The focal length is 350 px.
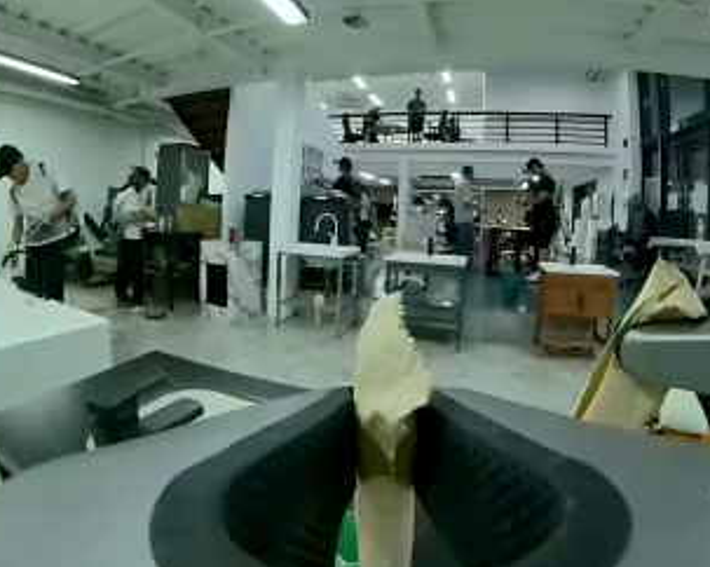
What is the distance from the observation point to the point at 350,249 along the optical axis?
11.911 ft

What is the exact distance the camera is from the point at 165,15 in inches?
106.70

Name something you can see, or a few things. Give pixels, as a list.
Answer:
- paper-wrapped toothbrush (385, 380)

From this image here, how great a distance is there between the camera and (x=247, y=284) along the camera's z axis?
3.740 meters

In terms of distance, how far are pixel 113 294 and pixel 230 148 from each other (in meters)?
2.497

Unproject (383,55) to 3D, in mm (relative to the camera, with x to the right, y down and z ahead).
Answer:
(283, -2470, 3333)

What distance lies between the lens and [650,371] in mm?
132

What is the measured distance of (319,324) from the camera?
149.79 inches

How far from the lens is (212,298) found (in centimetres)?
370.7

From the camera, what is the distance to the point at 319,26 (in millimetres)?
3044

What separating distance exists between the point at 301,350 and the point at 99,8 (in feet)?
12.641

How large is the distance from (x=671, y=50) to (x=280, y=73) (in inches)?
173.63

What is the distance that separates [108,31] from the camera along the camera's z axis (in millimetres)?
2899

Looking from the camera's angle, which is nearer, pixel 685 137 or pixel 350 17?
pixel 350 17

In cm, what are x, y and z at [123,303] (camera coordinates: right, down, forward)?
(-282.5, 32.0, 400.7)

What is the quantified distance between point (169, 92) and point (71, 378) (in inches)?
173.83

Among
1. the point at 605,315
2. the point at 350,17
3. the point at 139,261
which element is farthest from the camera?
the point at 139,261

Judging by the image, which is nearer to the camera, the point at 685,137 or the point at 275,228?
the point at 275,228
